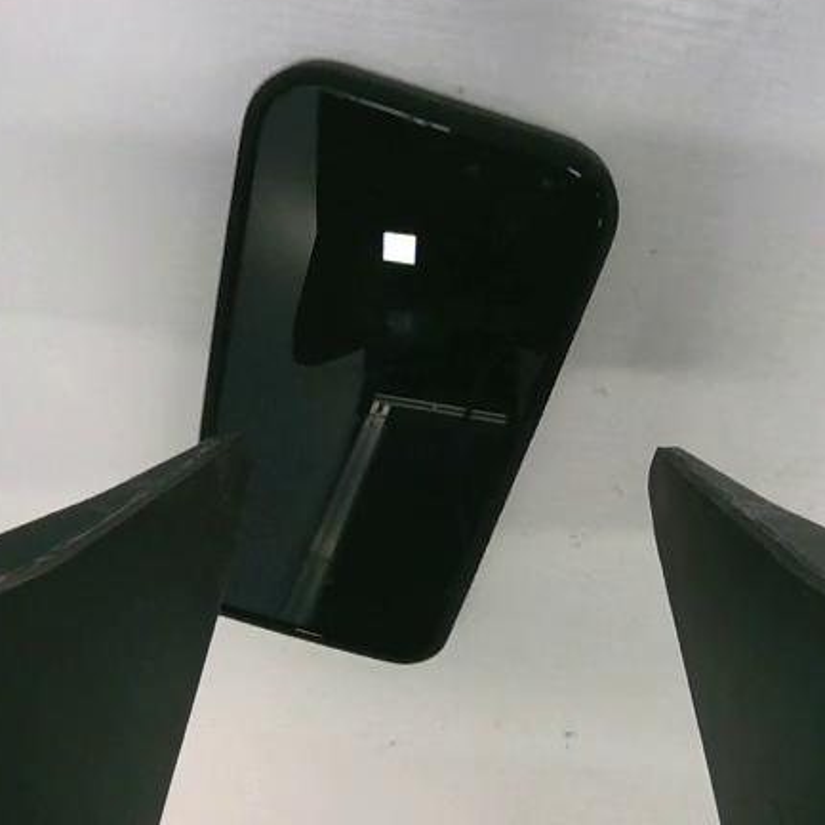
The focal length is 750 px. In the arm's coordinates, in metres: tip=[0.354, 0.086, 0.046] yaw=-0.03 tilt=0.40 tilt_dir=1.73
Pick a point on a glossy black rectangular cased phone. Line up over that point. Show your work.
Glossy black rectangular cased phone: pixel (408, 292)
Where the gripper would land: (460, 393)
Gap right in the image ≈ -0.011 m
Gap up in the image ≈ 0.025 m
Image right, in the arm's axes = (cos(yaw), sin(yaw)) = (cos(-0.03), sin(-0.03)) = (1.000, -0.030)
Image up, in the arm's axes = (-sin(yaw), cos(yaw)) = (0.030, 1.000)
Move = gap right * image right + gap up * image up = -0.011 * (1.000, -0.030) + 0.025 * (0.030, 1.000) = (-0.010, 0.025) m
Target = tip + move = (0.354, 0.086) + (-0.010, 0.025) = (0.344, 0.111) m
Distance to move = sqrt((-0.010)^2 + 0.025^2) = 0.027 m
Already lined up (within 0.02 m)? 0.027 >= 0.02, so no
